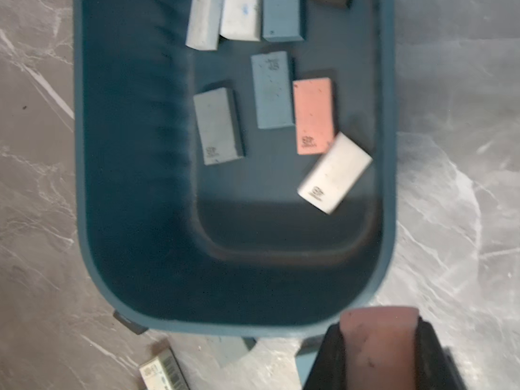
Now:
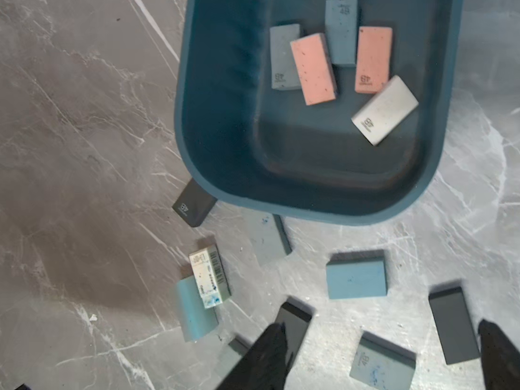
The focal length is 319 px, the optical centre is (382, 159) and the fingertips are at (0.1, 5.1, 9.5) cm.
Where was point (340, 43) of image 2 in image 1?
[273, 103]
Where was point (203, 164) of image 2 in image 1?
[123, 280]
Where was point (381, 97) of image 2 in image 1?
[327, 159]
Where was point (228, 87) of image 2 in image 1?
[150, 176]
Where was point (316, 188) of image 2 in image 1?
[272, 271]
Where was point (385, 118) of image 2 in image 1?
[336, 182]
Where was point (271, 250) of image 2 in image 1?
[230, 349]
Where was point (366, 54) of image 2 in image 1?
[305, 112]
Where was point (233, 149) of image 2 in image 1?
[166, 244]
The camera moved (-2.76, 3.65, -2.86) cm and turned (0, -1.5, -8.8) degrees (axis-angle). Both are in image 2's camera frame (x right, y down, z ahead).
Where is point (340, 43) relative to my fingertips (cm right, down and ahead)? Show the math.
Same point in image 1: (273, 103)
Lens distortion: small
Without the rotation = (273, 103) rotated by (0, 1.5, 8.8) degrees = (292, 88)
Disparity in x = 292 - 340 = -48 px
Pixels from centre = 292 - 382 = -90 px
Depth = (focal length · move right - pixels from centre · move ahead) / disparity = (319 · (-2.76) - (-90) · (-2.86)) / (-48) = (-880.44 - 257.4) / (-48) = -1137.84 / (-48) = 23.7 cm
Right of the camera ≈ -3.1 cm
Down from the camera ≈ -8.1 cm
Offset = (right, down, depth) - fingertips = (-3.1, -8.1, 23.7) - (0.1, 5.1, 9.5) = (-3.2, -13.2, 14.2) cm
If I closed now, would that point be between the fingertips? no
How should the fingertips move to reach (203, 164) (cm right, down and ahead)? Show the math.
Same point in image 1: (123, 280)
Lens distortion: small
Without the rotation = (123, 280) rotated by (0, 1.5, 8.8) degrees = (122, 238)
Disparity in x = 122 - 203 = -81 px
Pixels from centre = 122 - 382 = -260 px
Depth = (focal length · move right - pixels from centre · move ahead) / disparity = (319 · (-2.76) - (-260) · (-2.86)) / (-81) = (-880.44 - 743.6) / (-81) = -1624.04 / (-81) = 20.0 cm
Right of the camera = (x - centre x) · depth / focal length = (203 - 382) · 20.0 / 319 = -11.2 cm
Down from the camera = (y - centre y) · depth / focal length = (164 - 159) · 20.0 / 319 = 0.3 cm
Offset = (right, down, depth) - fingertips = (-11.2, 0.3, 20.0) - (0.1, 5.1, 9.5) = (-11.3, -4.8, 10.5) cm
If I closed now, would that point be between the fingertips? no
